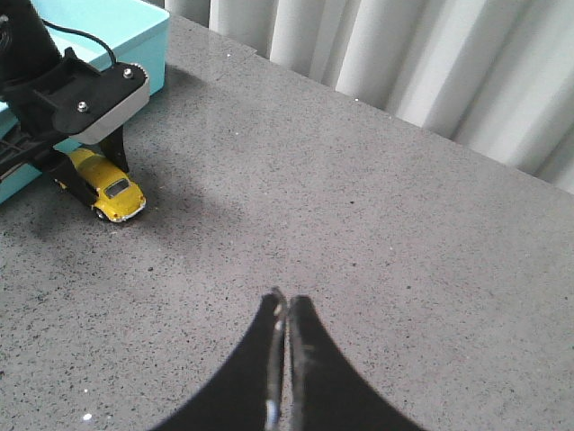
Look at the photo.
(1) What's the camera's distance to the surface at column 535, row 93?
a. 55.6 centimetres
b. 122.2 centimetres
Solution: a
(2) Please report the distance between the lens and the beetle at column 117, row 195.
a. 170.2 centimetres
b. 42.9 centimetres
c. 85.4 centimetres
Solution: b
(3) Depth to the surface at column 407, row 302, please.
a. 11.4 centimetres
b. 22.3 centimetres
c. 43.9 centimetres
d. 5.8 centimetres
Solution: c
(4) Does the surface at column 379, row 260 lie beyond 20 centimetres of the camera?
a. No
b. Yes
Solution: b
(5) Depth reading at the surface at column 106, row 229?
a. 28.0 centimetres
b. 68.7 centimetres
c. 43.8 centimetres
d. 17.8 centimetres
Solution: c
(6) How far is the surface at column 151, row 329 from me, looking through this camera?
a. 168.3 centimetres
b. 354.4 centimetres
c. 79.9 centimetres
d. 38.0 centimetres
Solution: d
